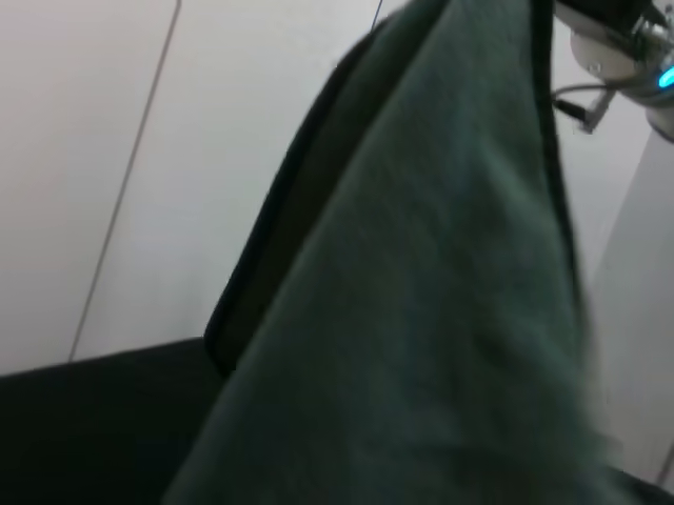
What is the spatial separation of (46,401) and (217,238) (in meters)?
0.261

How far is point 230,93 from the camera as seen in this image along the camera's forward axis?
2.077ft

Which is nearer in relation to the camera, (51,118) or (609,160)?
(51,118)

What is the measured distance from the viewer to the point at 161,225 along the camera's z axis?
0.602 meters

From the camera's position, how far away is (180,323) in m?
0.679

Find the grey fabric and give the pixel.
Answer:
(442, 317)

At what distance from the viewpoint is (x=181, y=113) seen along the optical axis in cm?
57.8

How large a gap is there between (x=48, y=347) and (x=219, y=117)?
26.3 centimetres

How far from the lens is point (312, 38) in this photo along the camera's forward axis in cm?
73.5

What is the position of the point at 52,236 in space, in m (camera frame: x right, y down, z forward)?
(-0.213, -0.015, 0.496)

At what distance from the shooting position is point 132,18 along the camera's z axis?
1.626 ft

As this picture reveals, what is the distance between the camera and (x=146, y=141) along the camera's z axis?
1.806ft

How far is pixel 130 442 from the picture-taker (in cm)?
46.3

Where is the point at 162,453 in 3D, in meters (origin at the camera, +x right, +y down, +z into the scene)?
(-0.121, 0.144, 0.466)

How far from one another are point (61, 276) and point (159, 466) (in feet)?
0.575

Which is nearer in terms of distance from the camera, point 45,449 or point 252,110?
point 45,449

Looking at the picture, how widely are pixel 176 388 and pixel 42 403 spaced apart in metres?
0.124

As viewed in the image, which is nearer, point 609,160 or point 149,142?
point 149,142
